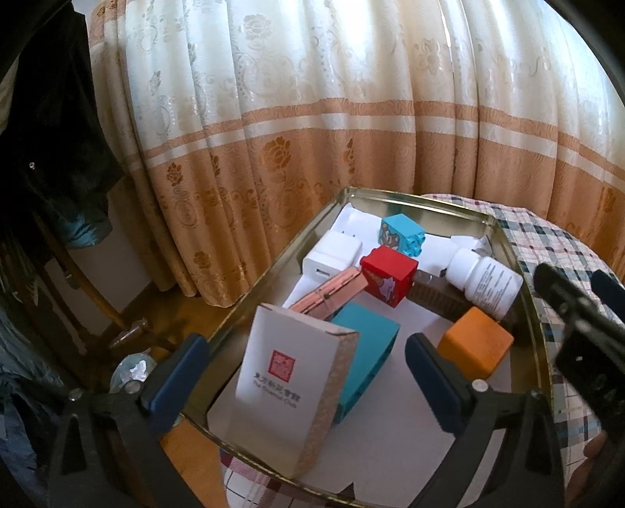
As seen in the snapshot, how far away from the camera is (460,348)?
10.7cm

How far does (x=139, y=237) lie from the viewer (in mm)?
924

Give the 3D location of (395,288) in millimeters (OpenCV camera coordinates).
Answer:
(70, 16, 174)

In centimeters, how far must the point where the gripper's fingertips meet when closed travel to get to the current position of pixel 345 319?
2.8

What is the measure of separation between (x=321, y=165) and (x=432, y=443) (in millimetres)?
565

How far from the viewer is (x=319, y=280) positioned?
213mm

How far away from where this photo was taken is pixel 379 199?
0.923ft

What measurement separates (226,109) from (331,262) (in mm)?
544

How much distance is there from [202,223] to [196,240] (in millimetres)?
81

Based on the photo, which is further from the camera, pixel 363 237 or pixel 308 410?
pixel 363 237

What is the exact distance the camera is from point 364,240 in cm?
25.8

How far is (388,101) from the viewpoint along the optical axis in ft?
1.196

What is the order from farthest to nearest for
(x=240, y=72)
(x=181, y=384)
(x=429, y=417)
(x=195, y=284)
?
(x=195, y=284) → (x=240, y=72) → (x=429, y=417) → (x=181, y=384)

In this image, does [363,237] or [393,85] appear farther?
[393,85]

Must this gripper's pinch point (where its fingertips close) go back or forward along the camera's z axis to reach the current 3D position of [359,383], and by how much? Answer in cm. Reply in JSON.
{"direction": "back", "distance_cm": 2.3}

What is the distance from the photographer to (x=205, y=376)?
0.121m

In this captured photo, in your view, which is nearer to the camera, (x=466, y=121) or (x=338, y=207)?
(x=338, y=207)

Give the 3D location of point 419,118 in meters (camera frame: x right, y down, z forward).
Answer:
(0.225, -0.294, 0.363)

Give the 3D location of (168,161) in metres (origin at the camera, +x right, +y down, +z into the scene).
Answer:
(-0.454, -0.353, 0.642)

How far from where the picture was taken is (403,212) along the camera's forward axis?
274 millimetres

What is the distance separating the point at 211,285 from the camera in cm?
94.0

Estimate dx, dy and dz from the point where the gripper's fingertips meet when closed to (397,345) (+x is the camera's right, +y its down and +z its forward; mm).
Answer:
(66, 22, 27)

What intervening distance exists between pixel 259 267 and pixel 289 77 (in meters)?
0.589

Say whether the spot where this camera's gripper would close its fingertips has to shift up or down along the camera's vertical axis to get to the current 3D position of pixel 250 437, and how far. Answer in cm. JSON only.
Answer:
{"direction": "down", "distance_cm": 4.5}

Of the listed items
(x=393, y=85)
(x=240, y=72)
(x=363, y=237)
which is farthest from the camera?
(x=240, y=72)

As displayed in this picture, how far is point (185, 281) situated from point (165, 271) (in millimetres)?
166

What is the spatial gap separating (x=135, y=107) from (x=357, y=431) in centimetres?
96.2
